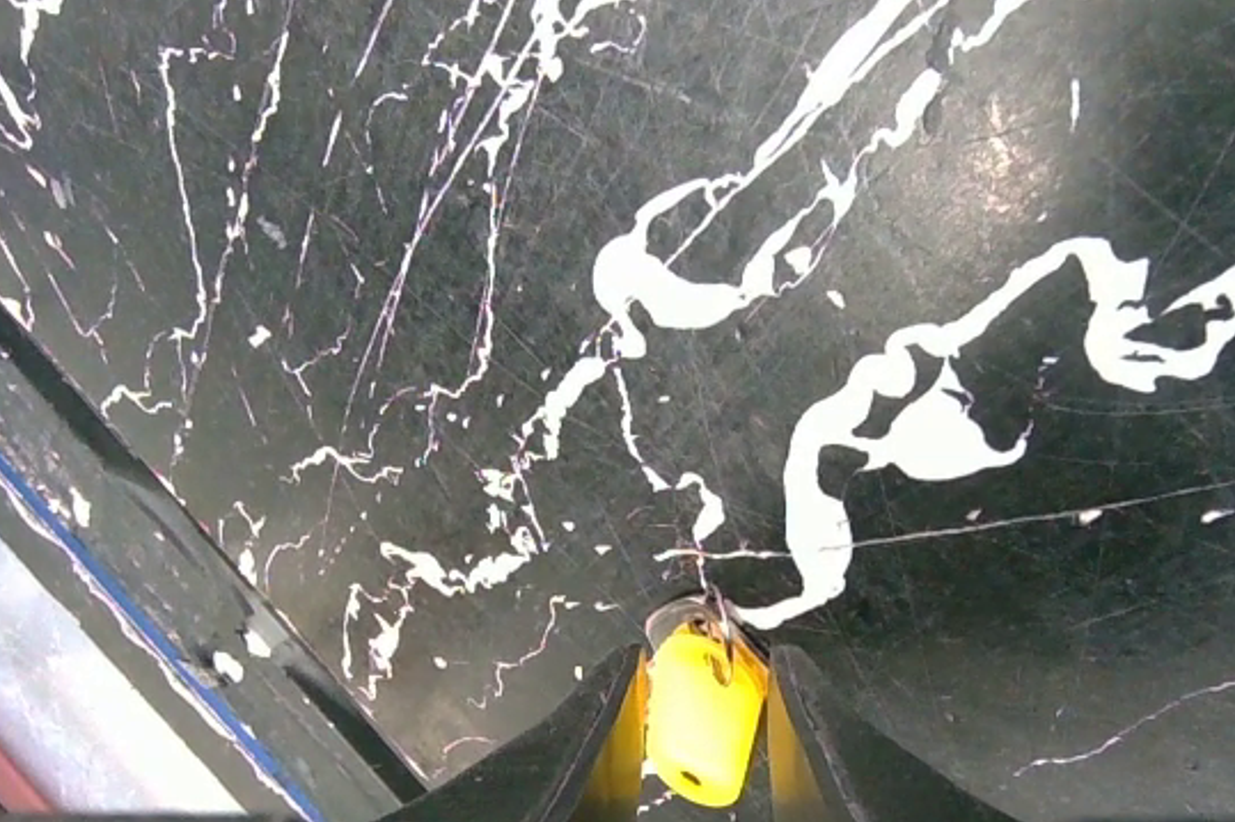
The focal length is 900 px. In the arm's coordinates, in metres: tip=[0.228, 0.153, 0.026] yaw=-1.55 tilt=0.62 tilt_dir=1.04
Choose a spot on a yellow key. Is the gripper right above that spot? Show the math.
Yellow key: at (704, 704)
Going straight down, the gripper lands at: (742, 626)
Error right in the image ~ -0.007 m
Error up in the image ~ -0.019 m
Image right, in the arm's axes = (cos(yaw), sin(yaw)) = (cos(-1.55), sin(-1.55)) = (0.021, -1.000)
Image up, in the arm's axes = (-sin(yaw), cos(yaw)) = (1.000, 0.021)
Move = error right * image right + error up * image up = -0.007 * (0.021, -1.000) + (-0.019) * (1.000, 0.021) = (-0.019, 0.007) m
Target = tip + move = (0.228, 0.153) + (-0.019, 0.007) = (0.209, 0.160) m
Distance to move = sqrt((-0.019)**2 + 0.007**2) = 0.02025 m
Lined up (within 0.02 m)? 0.02025 >= 0.02, so no
